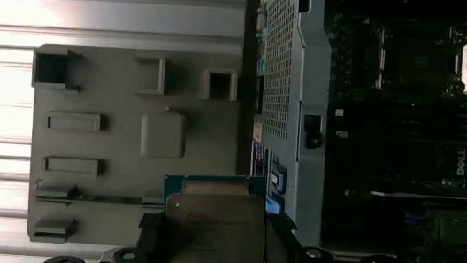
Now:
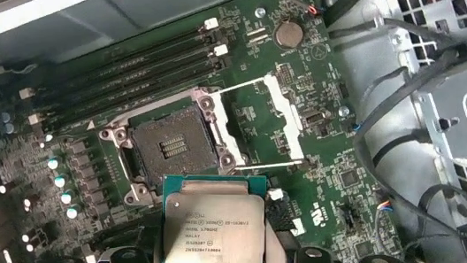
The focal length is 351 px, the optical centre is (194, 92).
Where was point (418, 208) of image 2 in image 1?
out of view
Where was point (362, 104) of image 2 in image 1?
out of view
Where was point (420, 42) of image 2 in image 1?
out of view
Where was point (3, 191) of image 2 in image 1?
hidden
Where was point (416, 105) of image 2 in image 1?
out of view
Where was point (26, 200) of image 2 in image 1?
hidden
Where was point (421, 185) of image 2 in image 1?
out of view
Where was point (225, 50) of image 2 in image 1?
out of view
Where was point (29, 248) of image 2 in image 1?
hidden
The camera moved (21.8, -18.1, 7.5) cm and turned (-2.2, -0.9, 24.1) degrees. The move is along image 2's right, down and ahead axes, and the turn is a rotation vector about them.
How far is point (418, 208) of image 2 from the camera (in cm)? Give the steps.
Same point in image 1: out of view, so can't triangulate
Depth by eye ≈ 26.2 cm
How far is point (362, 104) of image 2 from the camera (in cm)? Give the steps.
Same point in image 1: out of view, so can't triangulate
Depth by eye ≈ 28.8 cm
